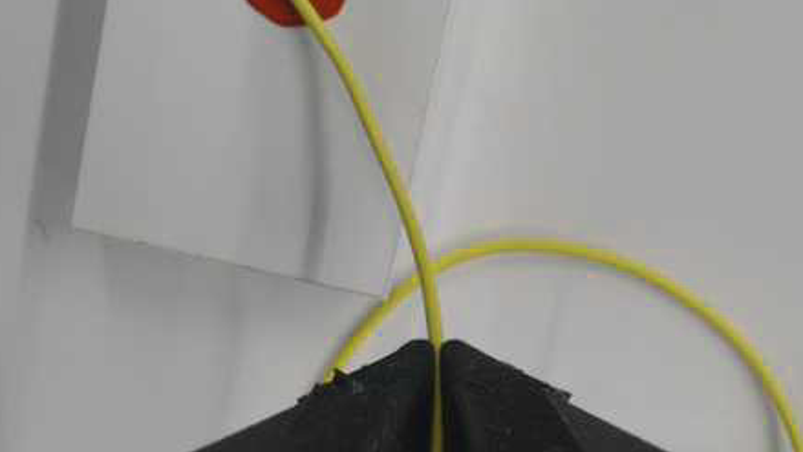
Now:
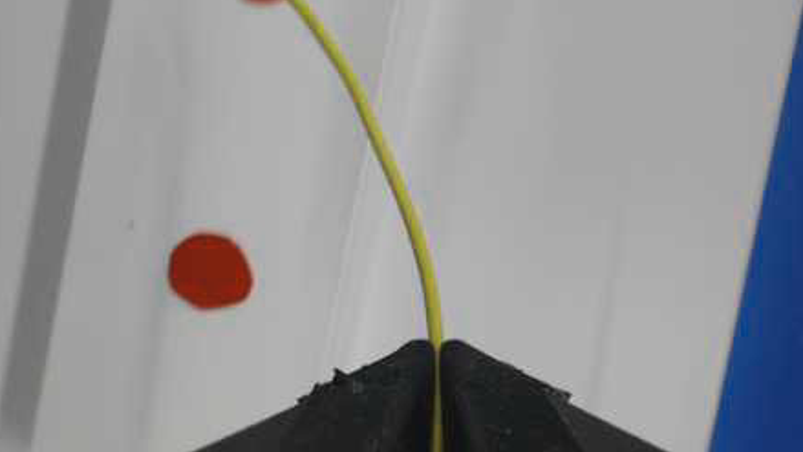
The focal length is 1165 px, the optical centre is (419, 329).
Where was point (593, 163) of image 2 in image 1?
out of view
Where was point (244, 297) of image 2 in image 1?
[335, 9]
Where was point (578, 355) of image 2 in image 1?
[730, 106]
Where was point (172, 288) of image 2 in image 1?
out of view
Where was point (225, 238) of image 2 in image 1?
out of view
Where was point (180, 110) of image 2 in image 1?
out of view
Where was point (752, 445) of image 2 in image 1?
out of view
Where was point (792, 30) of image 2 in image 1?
out of view
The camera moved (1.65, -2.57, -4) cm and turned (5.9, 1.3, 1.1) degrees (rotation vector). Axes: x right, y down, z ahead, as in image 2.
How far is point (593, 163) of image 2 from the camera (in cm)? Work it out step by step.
Match in image 1: out of view, so can't triangulate
Depth ≈ 25.5 cm
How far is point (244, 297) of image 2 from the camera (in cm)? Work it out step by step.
Match in image 1: (335, 9)
Lens distortion: small
With the camera's turn undone = (335, 9) rotated by (-5.9, -1.3, -1.1) degrees = (306, 136)
Shift in y = 136 − 297 = -161 px
Pixels from centre = 136 − 329 = -193 px
Depth = (focal length × move down − pixels from centre × move ahead) ÷ shift = (1165 × (-2.57) − (-193) × (-4)) ÷ (-161) = (-2994.05 − 772) ÷ (-161) = -3766.05 ÷ (-161) = 23.4 cm
